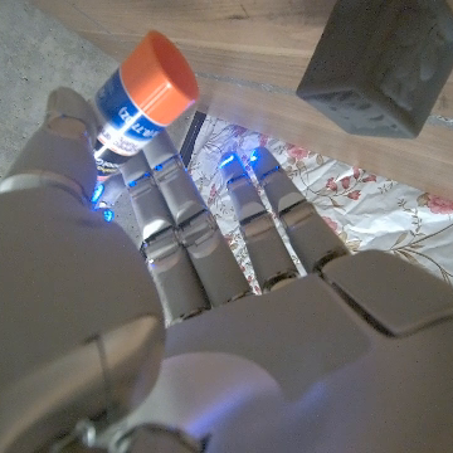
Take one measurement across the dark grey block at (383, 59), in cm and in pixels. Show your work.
True span ≈ 7.1 cm
Opposite edges: (325, 30), (442, 89)
Span in the image = √((442 - 325)² + (89 - 30)²) = 131 px
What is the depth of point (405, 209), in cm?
47.4
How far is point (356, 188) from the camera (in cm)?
53.1
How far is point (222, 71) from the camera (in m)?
0.393
